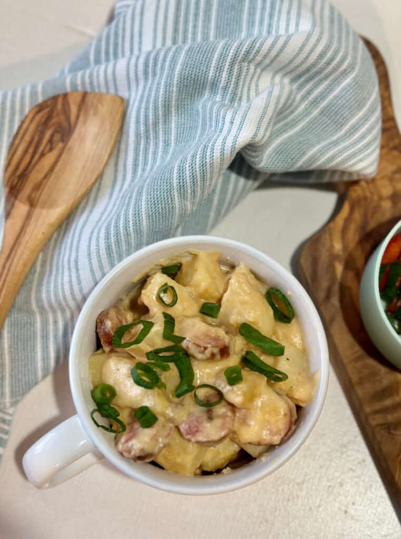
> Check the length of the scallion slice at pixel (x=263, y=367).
2.0 cm
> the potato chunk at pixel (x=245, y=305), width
2.8 cm
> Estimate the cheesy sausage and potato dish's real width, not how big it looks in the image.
9.2 cm
